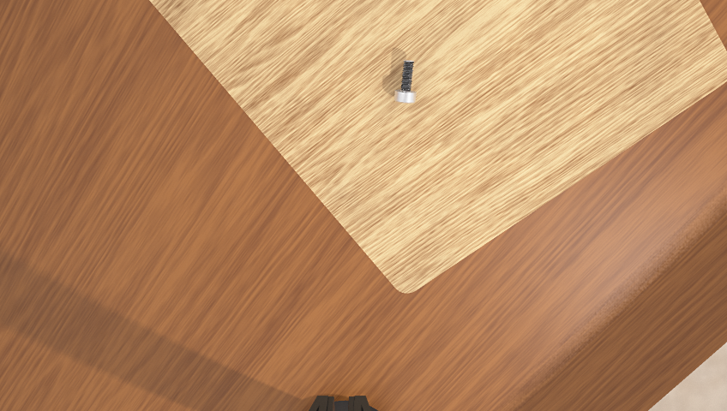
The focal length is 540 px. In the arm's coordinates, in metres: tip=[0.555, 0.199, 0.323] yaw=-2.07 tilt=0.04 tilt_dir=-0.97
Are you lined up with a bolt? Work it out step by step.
Bolt: at (406, 84)
Where the gripper would land: (359, 144)
Offset right in the picture ≈ 0.035 m
Offset up in the picture ≈ 0.044 m
Picture right, in the arm's axes = (cos(yaw), sin(yaw)) = (cos(-2.07), sin(-2.07)) = (-0.479, -0.878)
Picture up, in the arm's axes = (-sin(yaw), cos(yaw)) = (0.878, -0.479)
Move = offset right × picture right + offset up × picture up = 0.035 × (-0.479, -0.878) + 0.044 × (0.878, -0.479) = (0.022, -0.052) m
New position = tip + move = (0.555, 0.199) + (0.022, -0.052) = (0.577, 0.147) m
Distance to move = √(0.022² + (-0.052)²) = 0.056 m
Lined up (within 0.02 m)? 0.056 ≥ 0.02, so no
